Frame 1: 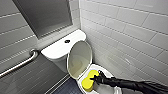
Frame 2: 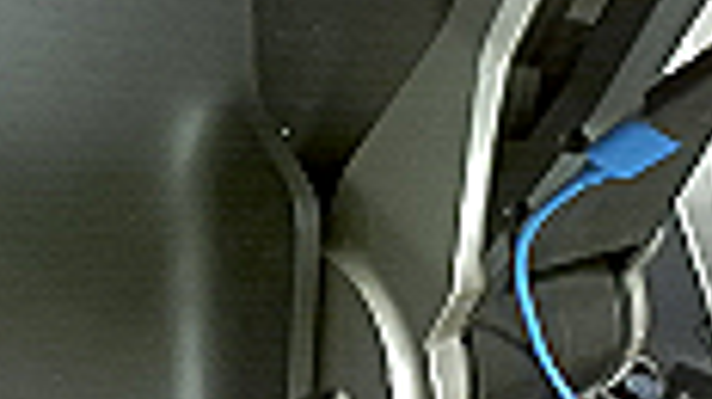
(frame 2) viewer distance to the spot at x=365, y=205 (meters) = 0.215
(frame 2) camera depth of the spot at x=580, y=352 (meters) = 0.252
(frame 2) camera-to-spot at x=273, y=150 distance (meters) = 0.225
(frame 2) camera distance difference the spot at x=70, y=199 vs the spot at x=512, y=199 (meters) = 0.028
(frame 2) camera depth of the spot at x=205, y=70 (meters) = 0.236
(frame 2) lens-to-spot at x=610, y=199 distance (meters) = 0.213
